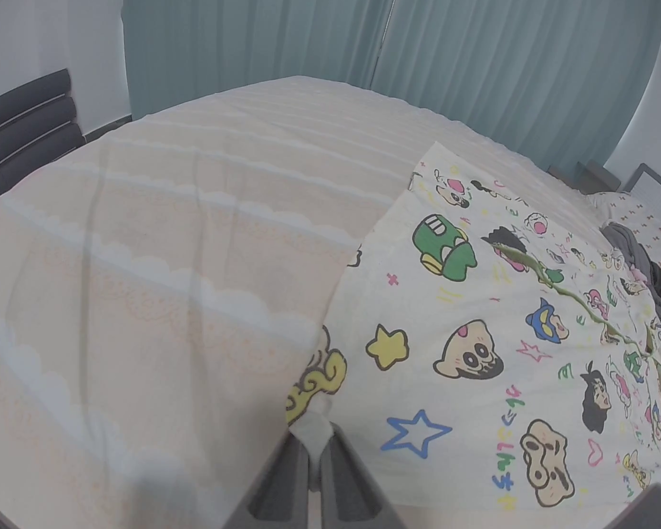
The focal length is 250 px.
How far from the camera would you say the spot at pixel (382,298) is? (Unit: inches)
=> 4.6 inches
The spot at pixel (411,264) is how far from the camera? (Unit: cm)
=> 13.7 centimetres
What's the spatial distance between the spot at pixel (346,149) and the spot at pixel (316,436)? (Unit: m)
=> 0.312 metres
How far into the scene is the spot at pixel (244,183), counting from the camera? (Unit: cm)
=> 19.0 centimetres
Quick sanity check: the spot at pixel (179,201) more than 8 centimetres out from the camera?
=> yes
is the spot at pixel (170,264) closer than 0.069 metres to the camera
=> no
